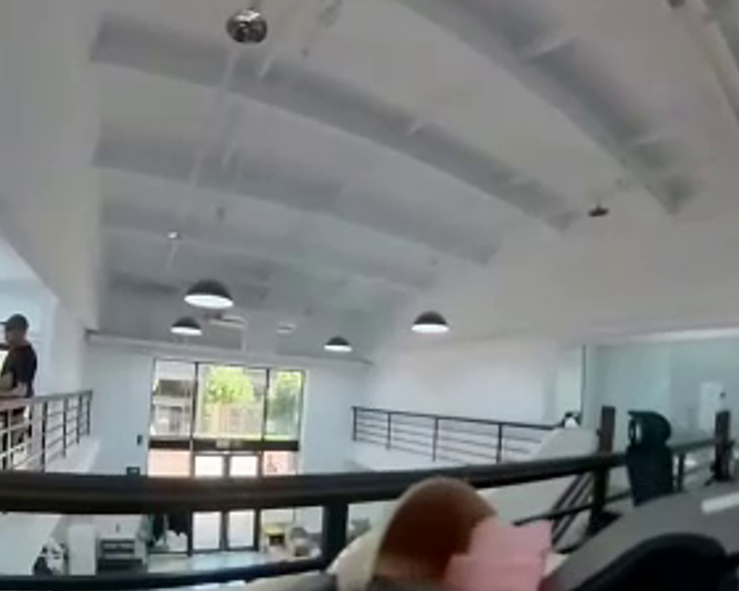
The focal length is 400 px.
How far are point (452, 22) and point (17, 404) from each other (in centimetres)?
436.9

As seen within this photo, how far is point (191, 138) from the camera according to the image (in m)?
4.326

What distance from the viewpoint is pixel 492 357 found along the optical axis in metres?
6.634

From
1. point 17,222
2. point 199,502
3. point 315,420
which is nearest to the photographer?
point 199,502

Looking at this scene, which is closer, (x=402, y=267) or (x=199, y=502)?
(x=199, y=502)

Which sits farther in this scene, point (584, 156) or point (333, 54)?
point (584, 156)

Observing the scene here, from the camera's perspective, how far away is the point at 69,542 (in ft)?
18.232

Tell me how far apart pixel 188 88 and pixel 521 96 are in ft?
10.146

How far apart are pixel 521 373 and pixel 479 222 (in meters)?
2.493

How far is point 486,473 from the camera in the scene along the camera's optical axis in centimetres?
125.9

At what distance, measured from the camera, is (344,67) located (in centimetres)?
343.4

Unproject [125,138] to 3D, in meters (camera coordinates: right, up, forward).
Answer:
(-2.761, 1.930, 4.163)

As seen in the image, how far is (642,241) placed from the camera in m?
5.063

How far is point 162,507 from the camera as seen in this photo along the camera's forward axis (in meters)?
0.721

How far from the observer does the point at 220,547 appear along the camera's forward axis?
25.049 feet

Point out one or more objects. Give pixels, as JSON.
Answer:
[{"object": "cloth", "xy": [502, 563]}]

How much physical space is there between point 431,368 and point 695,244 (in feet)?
15.452

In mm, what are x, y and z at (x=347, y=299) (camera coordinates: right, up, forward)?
(-437, -70, 7902)
